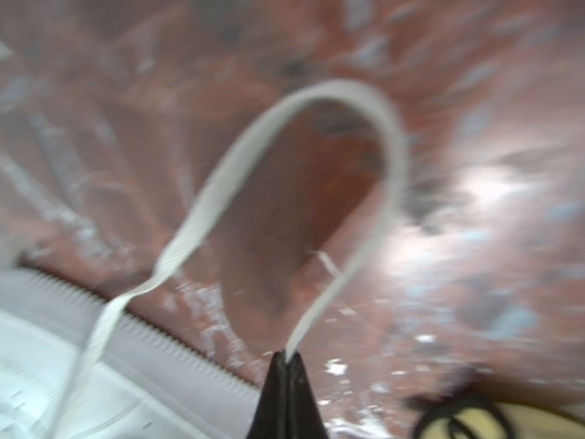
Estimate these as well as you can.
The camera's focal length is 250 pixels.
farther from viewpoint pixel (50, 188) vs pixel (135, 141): Pixel (50, 188)
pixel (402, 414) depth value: 0.137m
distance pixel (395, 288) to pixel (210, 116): 0.072m
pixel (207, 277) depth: 0.108m
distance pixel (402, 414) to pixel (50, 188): 0.201m
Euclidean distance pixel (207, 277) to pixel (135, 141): 0.059m
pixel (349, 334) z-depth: 0.104m
